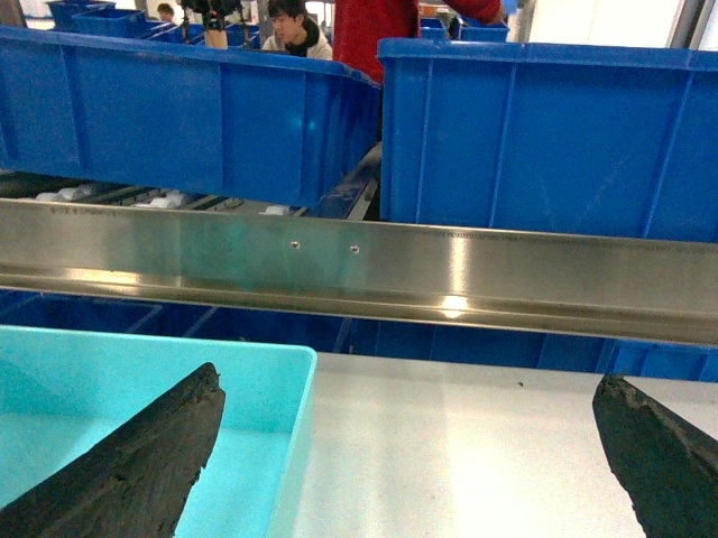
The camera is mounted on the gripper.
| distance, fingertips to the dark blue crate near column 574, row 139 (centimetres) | 34 |
